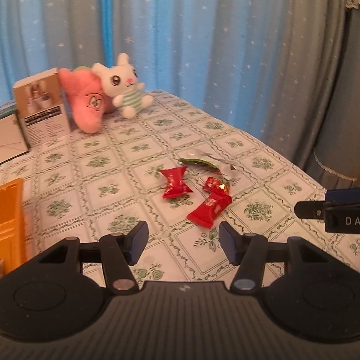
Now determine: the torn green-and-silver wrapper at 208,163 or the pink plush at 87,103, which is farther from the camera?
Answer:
the pink plush
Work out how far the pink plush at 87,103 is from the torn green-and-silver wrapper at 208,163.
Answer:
0.380 m
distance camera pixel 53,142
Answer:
0.494 m
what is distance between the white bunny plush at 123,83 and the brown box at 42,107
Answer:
0.238 m
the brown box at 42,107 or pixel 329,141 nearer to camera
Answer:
the brown box at 42,107
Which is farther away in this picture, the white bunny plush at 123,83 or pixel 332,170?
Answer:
pixel 332,170
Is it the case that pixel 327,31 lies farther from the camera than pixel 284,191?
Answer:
yes
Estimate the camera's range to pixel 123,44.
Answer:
0.606 m
